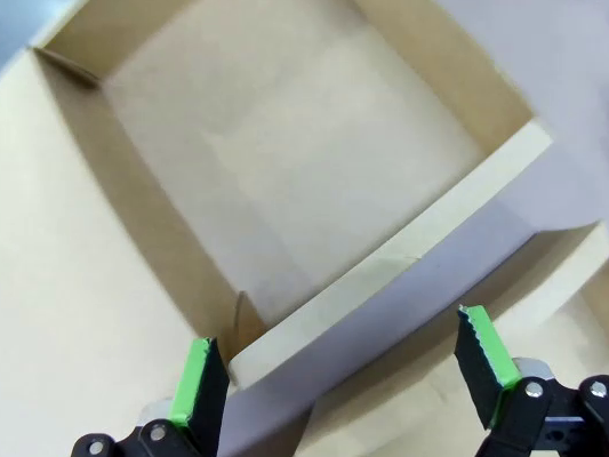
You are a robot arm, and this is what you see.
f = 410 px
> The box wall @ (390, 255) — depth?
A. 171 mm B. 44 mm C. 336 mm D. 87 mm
A
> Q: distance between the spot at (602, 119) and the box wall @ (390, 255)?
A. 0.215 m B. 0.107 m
A
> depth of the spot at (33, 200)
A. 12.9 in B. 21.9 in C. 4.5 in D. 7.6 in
D
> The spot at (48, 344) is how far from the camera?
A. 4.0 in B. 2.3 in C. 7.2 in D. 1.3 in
C
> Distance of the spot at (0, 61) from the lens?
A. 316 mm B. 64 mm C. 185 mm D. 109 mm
A
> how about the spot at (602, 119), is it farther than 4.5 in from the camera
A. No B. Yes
B
